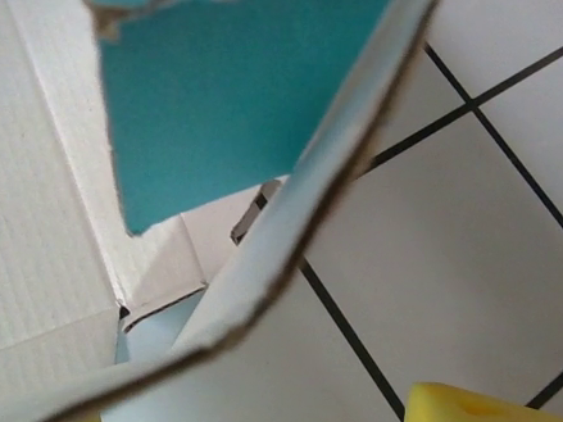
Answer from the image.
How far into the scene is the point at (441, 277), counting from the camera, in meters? It's 0.184 m away.
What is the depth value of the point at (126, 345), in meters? I'd estimate 0.149 m.
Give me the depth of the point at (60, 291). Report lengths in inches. The depth is 5.9 in.
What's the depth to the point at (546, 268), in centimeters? Roughly 19.7 cm from the viewpoint.
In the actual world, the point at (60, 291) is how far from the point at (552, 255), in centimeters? Around 17.7 cm, point to point.
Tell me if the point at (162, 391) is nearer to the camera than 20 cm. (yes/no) yes
